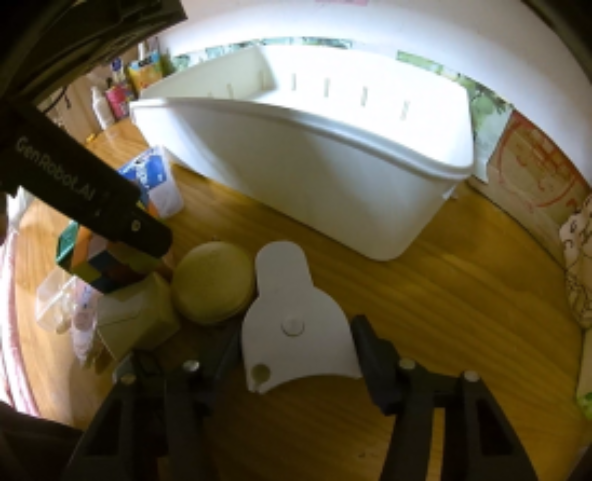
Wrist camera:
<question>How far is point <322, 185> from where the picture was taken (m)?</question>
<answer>0.109</answer>
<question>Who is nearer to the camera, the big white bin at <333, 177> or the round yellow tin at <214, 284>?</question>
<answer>big white bin</answer>
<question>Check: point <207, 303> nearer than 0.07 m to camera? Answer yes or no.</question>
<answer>No.</answer>
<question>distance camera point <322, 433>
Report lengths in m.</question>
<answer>0.095</answer>
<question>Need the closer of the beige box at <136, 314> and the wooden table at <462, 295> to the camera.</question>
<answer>beige box</answer>
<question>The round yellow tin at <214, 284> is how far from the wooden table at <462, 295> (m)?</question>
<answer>0.163</answer>
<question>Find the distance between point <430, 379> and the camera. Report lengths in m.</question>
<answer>0.063</answer>
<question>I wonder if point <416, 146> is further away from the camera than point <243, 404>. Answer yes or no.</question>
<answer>Yes.</answer>
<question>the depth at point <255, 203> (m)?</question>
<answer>0.171</answer>
